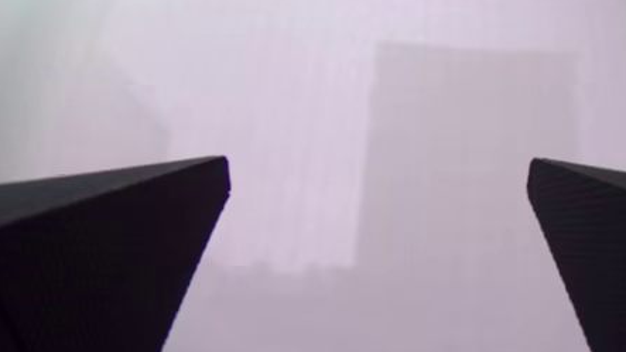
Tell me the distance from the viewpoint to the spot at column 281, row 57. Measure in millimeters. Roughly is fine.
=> roughly 821 mm
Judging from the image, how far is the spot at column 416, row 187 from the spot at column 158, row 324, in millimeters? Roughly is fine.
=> roughly 674 mm
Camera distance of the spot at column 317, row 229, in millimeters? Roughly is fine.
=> roughly 740 mm
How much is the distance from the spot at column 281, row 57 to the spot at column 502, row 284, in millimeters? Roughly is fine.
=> roughly 519 mm
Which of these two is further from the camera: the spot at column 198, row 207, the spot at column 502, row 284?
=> the spot at column 502, row 284
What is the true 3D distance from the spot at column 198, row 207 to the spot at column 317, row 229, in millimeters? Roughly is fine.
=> roughly 647 mm
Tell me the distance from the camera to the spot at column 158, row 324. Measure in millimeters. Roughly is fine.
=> roughly 86 mm
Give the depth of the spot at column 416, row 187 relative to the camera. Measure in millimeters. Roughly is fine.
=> roughly 734 mm
